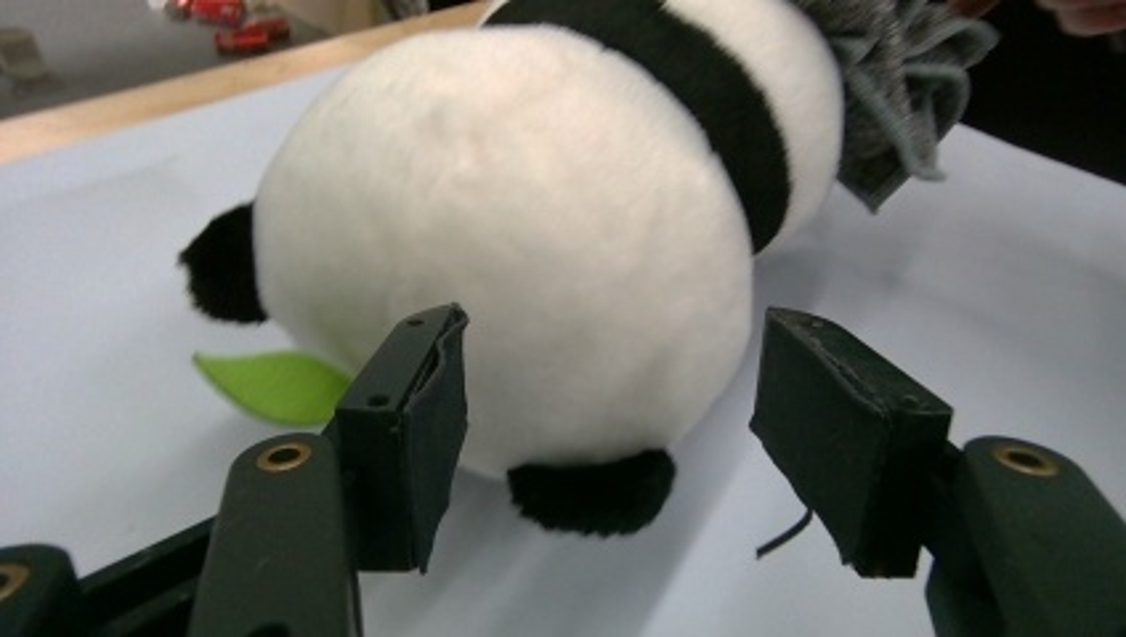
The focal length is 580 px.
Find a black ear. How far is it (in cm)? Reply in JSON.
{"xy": [593, 497], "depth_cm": 13.9}
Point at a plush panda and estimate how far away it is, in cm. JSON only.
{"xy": [548, 168], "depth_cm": 12.7}
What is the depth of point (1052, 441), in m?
0.24
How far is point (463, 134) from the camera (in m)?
0.13
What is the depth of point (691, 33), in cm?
16.4
